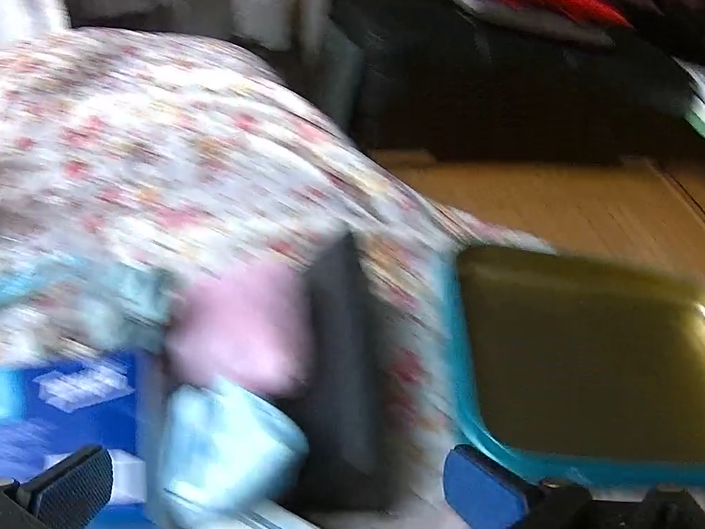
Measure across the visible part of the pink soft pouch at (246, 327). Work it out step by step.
Real size ≈ 7.1 cm
Edges: (175, 327), (308, 327)
Size in the image = 308 - 175 = 133 px
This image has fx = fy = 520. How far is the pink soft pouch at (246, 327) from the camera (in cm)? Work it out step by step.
Distance from the camera = focal length × real size / size in the image = 520 × 7.1 / 133 = 27.8 cm
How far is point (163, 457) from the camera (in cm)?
22.5
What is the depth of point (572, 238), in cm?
99.2
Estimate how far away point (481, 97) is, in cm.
98.8
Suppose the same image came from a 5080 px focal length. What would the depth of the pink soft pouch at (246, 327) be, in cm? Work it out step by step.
Distance from the camera = focal length × real size / size in the image = 5080 × 7.1 / 133 = 271.2 cm
